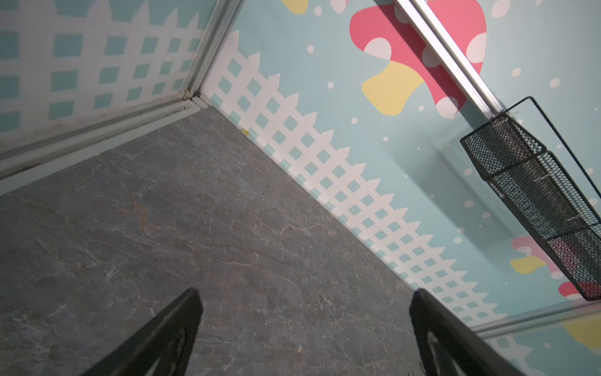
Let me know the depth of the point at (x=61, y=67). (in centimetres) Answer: Roughly 26.2 cm.
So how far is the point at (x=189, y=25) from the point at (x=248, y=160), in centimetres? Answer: Around 26.4 cm, point to point.
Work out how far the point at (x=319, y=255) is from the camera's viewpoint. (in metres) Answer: Somewhere near 0.470 m.
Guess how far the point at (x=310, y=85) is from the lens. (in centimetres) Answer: The point at (x=310, y=85) sits about 49.7 cm away.
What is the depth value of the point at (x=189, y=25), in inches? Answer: Its depth is about 15.8 in.
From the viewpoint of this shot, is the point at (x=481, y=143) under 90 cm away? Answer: yes
